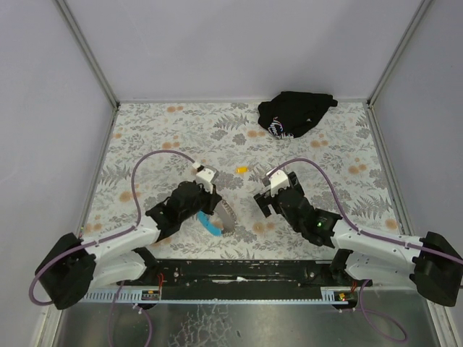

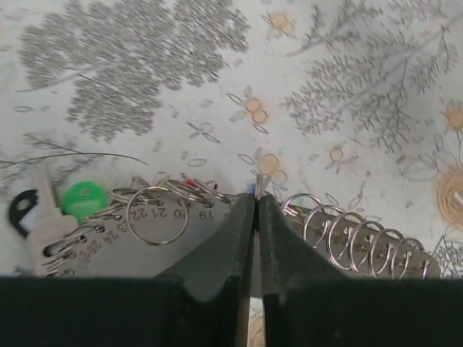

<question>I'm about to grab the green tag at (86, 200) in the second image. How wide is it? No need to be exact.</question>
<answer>0.02 m</answer>
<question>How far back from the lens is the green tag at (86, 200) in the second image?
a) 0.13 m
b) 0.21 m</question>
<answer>b</answer>
